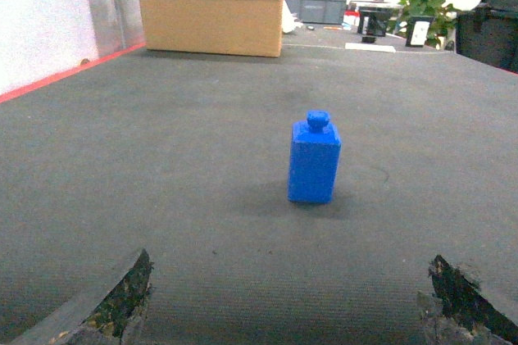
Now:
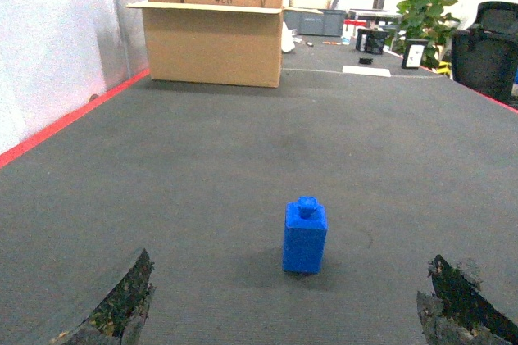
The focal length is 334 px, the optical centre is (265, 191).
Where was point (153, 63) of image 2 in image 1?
[148, 30]
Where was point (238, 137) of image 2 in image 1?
[238, 92]
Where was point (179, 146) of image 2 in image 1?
[173, 98]
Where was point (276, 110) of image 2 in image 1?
[277, 73]
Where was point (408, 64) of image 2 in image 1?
[413, 42]
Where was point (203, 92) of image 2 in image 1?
[201, 59]
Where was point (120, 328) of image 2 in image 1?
on the gripper
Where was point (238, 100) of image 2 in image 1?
[237, 65]
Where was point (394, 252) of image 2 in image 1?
[414, 186]
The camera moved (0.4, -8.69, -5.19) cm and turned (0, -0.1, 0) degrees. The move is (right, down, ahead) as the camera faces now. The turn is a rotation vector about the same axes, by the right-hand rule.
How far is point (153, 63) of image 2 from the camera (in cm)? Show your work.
Match in image 1: (148, 30)
Lens distortion: small
Without the rotation = (148, 30) rotated by (0, 0.1, 0) degrees = (149, 30)
Shift in y = 30 − 63 = -33 px
Pixels from centre = 30 − 191 = -161 px
Depth = (focal length × move down − pixels from centre × move ahead) ÷ shift = (334 × (-8.69) − (-161) × (-5.19)) ÷ (-33) = (-2902.46 − 835.59) ÷ (-33) = -3738.05 ÷ (-33) = 113.3 cm
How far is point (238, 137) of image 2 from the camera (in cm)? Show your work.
Match in image 1: (238, 92)
Lens distortion: small
Without the rotation = (238, 92) rotated by (0, 0.1, 0) degrees = (239, 92)
Shift in y = 92 − 137 = -45 px
Pixels from centre = 92 − 191 = -99 px
Depth = (focal length × move down − pixels from centre × move ahead) ÷ shift = (334 × (-8.69) − (-99) × (-5.19)) ÷ (-45) = (-2902.46 − 513.81) ÷ (-45) = -3416.27 ÷ (-45) = 75.9 cm
